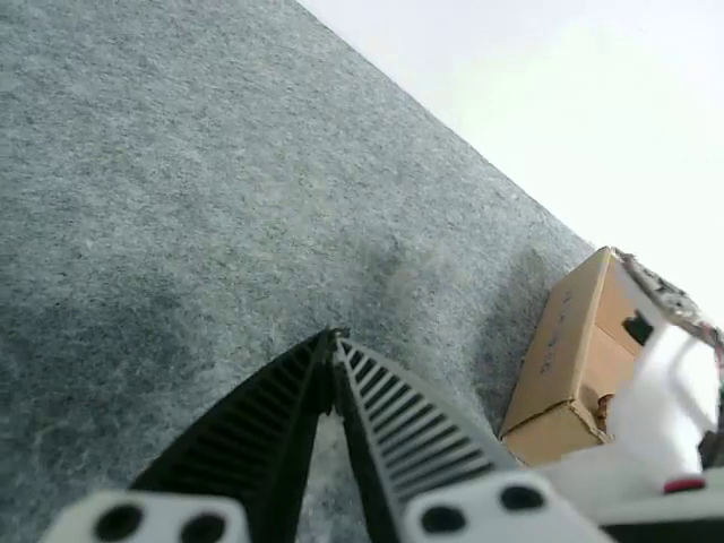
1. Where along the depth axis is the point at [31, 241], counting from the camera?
Roughly 208 mm from the viewpoint.
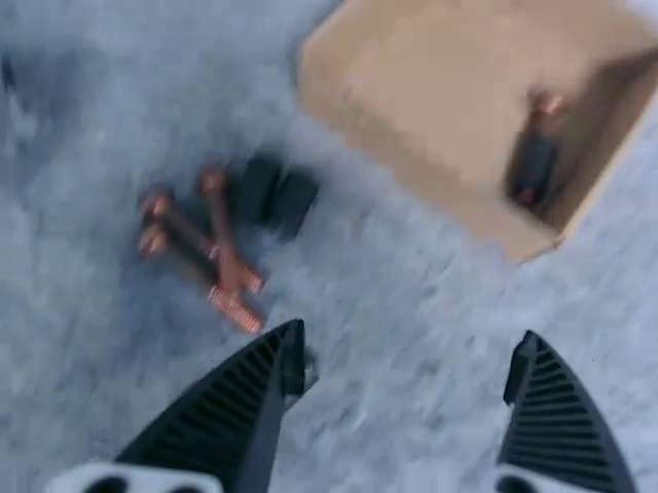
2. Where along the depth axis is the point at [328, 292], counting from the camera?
Roughly 235 mm from the viewpoint.
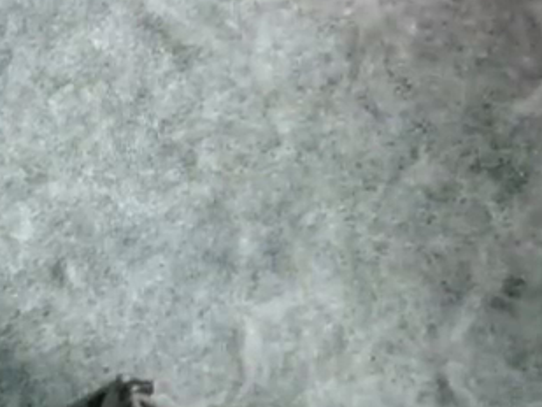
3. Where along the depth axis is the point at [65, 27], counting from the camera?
Roughly 190 mm from the viewpoint.
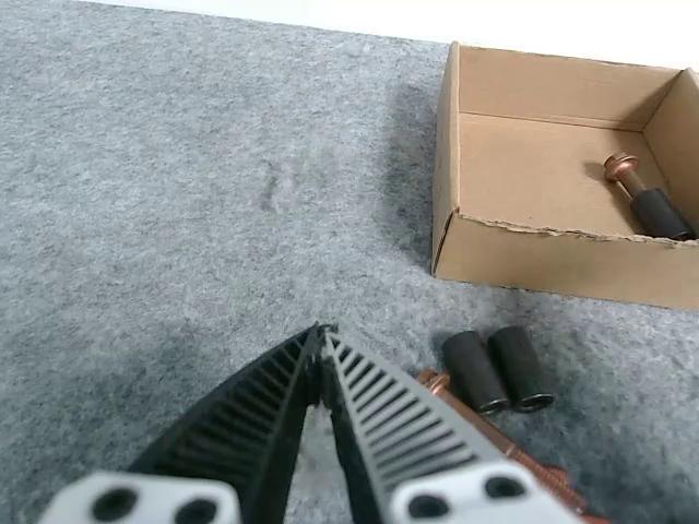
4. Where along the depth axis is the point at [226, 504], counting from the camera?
Roughly 70 mm from the viewpoint.
